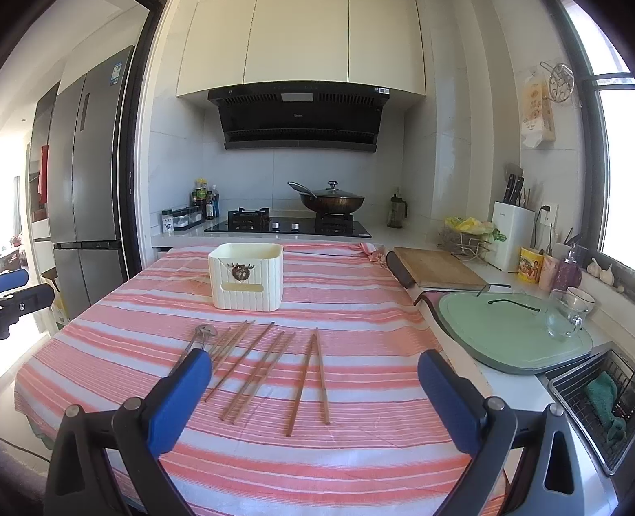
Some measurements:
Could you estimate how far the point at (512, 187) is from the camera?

69.3 cm

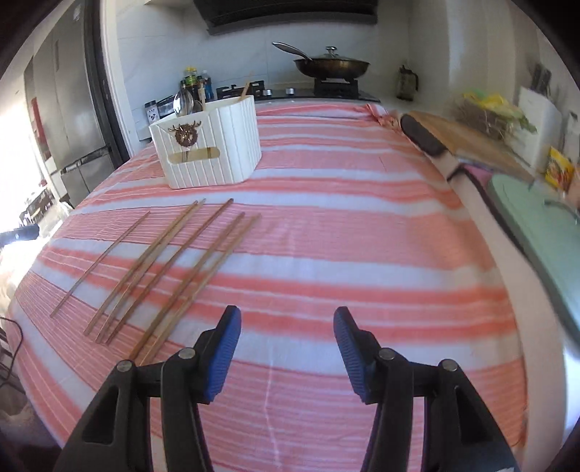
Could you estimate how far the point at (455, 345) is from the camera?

13.0 cm

